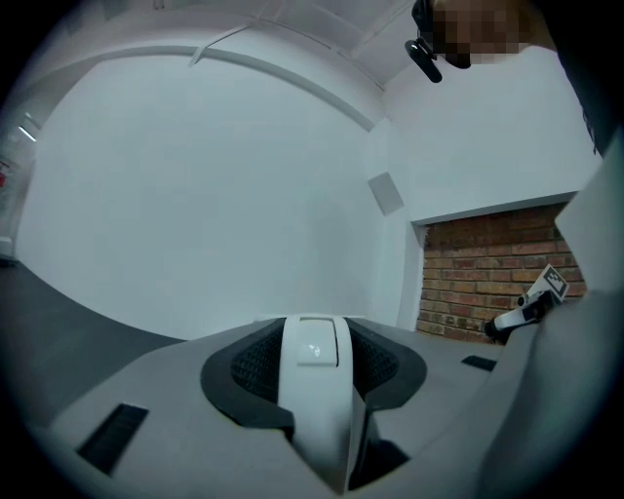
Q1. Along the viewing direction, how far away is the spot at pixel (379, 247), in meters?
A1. 0.788 meters

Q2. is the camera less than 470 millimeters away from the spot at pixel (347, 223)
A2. no

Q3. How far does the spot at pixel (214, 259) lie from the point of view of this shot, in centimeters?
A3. 42.7 centimeters

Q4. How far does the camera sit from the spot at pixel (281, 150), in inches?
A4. 21.7 inches

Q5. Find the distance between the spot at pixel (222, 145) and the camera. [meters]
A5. 0.442 meters

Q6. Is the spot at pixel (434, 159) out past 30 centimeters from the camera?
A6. yes

